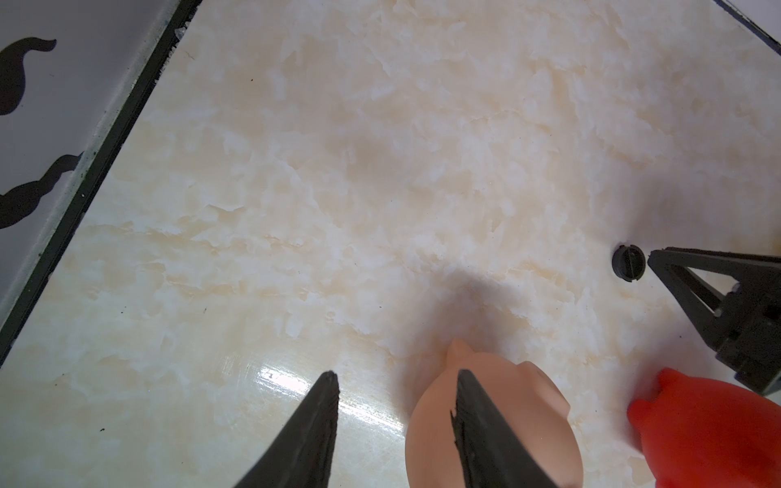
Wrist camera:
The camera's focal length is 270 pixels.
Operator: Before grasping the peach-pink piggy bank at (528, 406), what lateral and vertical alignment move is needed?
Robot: 8.2 centimetres to the right; 7.3 centimetres down
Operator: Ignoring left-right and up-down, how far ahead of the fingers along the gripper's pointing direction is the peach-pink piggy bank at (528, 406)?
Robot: Approximately 4.1 centimetres
